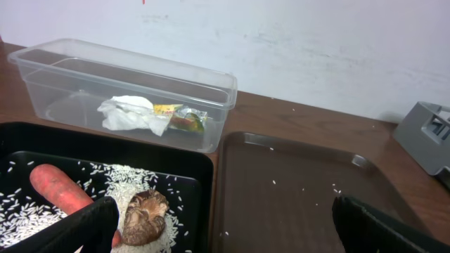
[INFO] approach-axis distance from the jaw tips to the shallow black tray at pixel (43, 144): 0.18 m
[INFO] Euclidean distance to the carrot from fingertips: 0.23 m
[INFO] the shallow black tray at pixel (43, 144) lateral side relative to the gripper: left
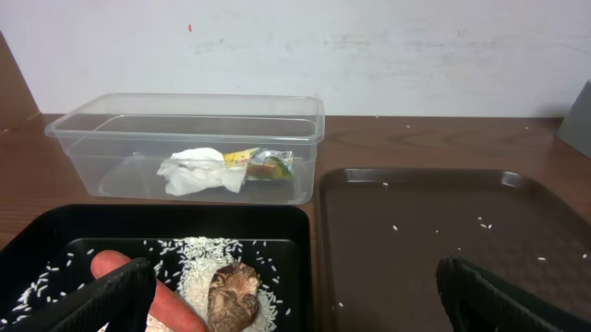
[INFO] approach-axis distance from the jaw tips to the shallow black tray at pixel (77, 229): 0.18 m
[INFO] the shallow black tray at pixel (77, 229) lateral side relative to the gripper: left
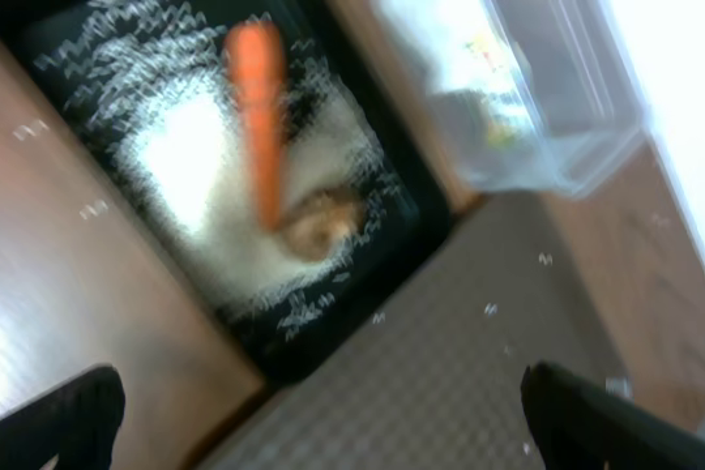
[INFO] approach-axis distance from the jaw tips to the shallow black tray at pixel (31, 24): 0.19 m
[INFO] the shallow black tray at pixel (31, 24) lateral side relative to the gripper: left
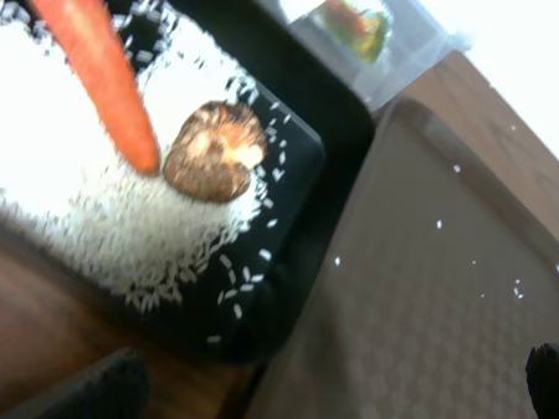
[INFO] approach-axis distance from the jaw tips to the carrot: 0.12 m
[INFO] the carrot lateral side relative to the gripper: left
